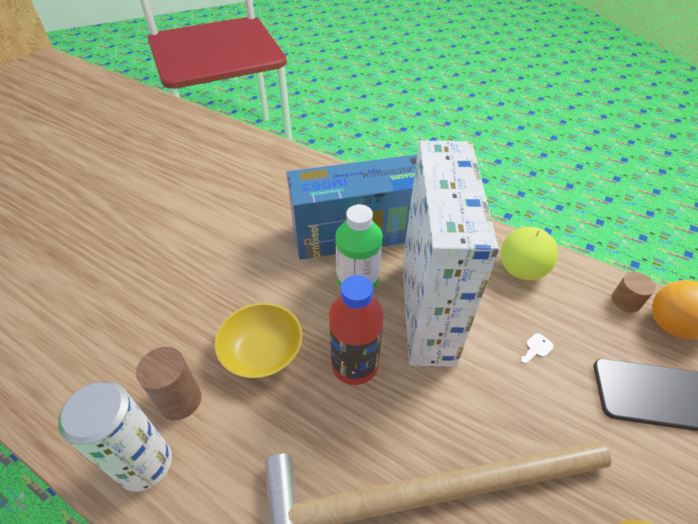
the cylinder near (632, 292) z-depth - 57 centimeters
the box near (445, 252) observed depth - 40 centimeters
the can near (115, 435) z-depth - 37 centimeters
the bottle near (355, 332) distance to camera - 45 centimeters
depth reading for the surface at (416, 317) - 49 centimeters
